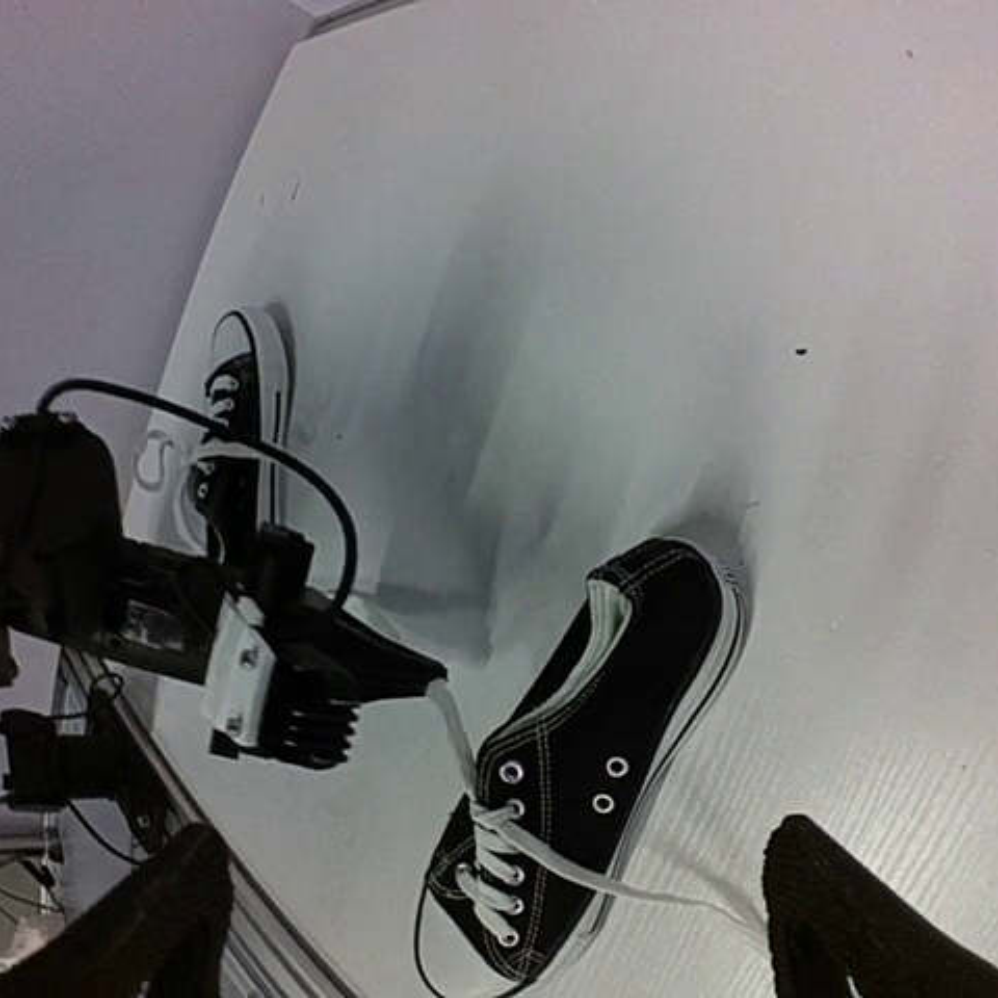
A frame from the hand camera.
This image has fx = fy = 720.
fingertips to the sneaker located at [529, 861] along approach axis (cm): 11.8
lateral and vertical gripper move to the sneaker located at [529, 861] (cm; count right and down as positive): 1.1, 17.2
